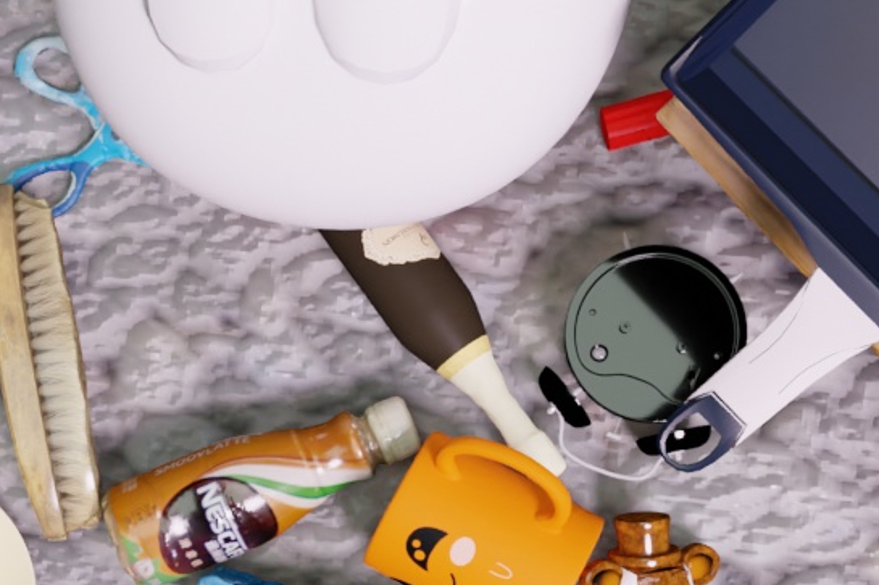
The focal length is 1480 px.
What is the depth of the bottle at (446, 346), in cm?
77.0
